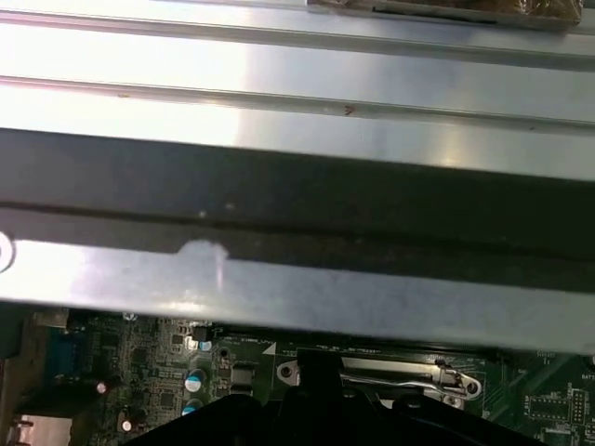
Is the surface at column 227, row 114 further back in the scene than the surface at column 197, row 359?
Yes
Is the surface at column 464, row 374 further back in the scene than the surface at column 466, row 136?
No
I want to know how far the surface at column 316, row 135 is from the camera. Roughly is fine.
The image puts the surface at column 316, row 135 at a depth of 22 cm.
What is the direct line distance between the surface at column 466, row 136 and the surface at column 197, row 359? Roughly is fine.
Measured point to point, the surface at column 466, row 136 and the surface at column 197, row 359 are 20 cm apart.
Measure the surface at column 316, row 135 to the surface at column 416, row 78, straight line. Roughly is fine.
The straight-line distance between the surface at column 316, row 135 and the surface at column 416, row 78 is 7 cm.
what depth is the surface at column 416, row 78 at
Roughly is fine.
The surface at column 416, row 78 is at a depth of 22 cm.
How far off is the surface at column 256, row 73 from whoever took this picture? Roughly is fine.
In camera coordinates, the surface at column 256, row 73 has a depth of 22 cm.
